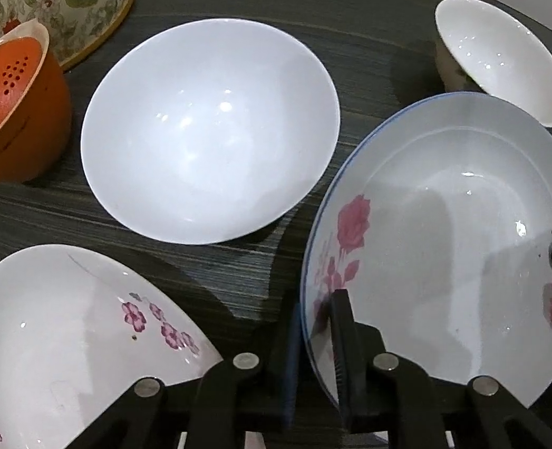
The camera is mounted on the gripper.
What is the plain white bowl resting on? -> The plain white bowl is resting on a dark, wood-grained surface.
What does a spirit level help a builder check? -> It helps check whether a surface is perfectly horizontal or vertical.
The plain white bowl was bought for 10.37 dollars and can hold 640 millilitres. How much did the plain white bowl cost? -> 10.37 dollars
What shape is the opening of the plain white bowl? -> Its opening is round.
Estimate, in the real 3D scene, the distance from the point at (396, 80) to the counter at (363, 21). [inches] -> 2.5
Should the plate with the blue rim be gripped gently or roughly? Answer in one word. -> Gently
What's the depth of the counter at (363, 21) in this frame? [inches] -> 8.1
